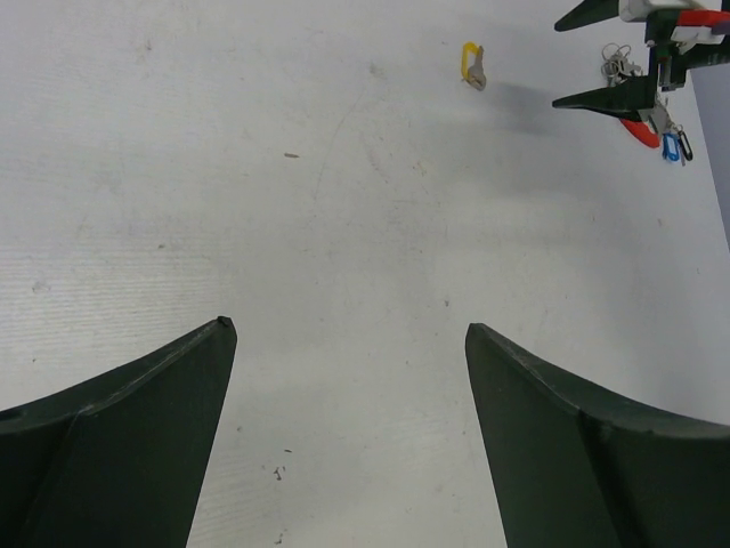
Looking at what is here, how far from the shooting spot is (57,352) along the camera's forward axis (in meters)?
0.26

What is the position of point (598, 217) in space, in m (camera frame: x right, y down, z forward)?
(0.284, -0.074, 0.537)

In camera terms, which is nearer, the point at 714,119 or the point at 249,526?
the point at 249,526

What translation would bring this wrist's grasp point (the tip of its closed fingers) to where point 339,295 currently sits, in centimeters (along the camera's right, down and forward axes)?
(-1.3, -0.5, 20.6)

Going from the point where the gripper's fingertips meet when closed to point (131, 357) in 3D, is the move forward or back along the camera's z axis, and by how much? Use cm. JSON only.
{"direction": "forward", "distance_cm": 12.9}

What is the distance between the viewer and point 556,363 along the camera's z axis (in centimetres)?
45.9

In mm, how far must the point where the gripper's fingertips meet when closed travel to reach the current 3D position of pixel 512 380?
62

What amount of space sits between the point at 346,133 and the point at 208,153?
0.12 meters

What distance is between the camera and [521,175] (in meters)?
0.48

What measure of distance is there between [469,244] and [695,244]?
16.97 inches

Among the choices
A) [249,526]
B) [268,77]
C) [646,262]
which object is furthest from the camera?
[646,262]

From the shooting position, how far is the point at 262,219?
0.34 m

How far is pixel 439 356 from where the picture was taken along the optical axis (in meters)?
0.39

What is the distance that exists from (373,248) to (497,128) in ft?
0.71

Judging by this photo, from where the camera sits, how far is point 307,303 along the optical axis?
1.119ft

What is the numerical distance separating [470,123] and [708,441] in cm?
45.7

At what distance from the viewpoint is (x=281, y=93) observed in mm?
361

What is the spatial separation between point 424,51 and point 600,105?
178mm

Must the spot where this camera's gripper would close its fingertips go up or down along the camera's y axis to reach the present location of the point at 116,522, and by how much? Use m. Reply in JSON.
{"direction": "down", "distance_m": 0.028}

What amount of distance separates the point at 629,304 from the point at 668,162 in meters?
0.26

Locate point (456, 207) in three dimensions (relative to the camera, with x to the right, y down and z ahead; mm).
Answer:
(90, -69, 430)

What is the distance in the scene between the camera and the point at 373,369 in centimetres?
35.8

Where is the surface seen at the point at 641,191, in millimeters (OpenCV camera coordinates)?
(373, -118, 594)

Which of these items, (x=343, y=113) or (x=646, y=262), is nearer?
(x=343, y=113)

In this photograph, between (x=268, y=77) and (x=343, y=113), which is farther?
(x=343, y=113)

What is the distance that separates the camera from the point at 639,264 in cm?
56.2

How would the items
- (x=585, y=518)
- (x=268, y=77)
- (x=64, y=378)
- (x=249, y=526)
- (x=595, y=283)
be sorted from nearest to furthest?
(x=585, y=518), (x=64, y=378), (x=249, y=526), (x=268, y=77), (x=595, y=283)
